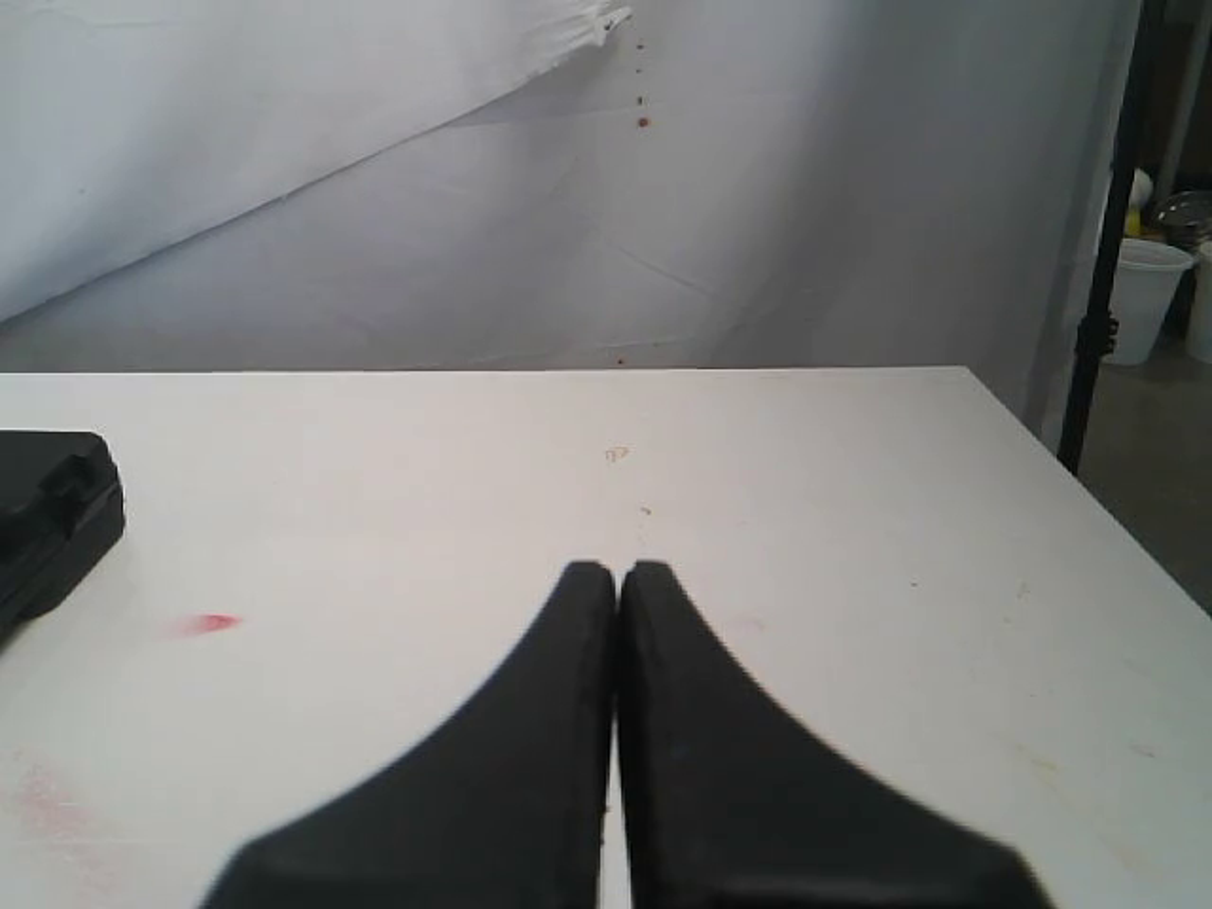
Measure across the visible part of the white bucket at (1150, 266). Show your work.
Physical span ≈ 36.3 cm
Edge pixels: (1134, 364), (1159, 243)
Span in pixels = √((1159 − 1134)² + (364 − 243)²) = 124 px
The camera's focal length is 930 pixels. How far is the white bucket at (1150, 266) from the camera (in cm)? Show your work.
Distance from the camera = focal length × physical span ÷ span in pixels = 930 × 36.3 ÷ 124 = 272.2 cm
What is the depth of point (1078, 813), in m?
0.35
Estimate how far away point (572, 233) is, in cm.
96.3
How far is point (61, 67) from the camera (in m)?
0.85
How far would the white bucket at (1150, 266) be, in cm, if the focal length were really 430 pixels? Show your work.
Distance from the camera = focal length × physical span ÷ span in pixels = 430 × 36.3 ÷ 124 = 125.9 cm
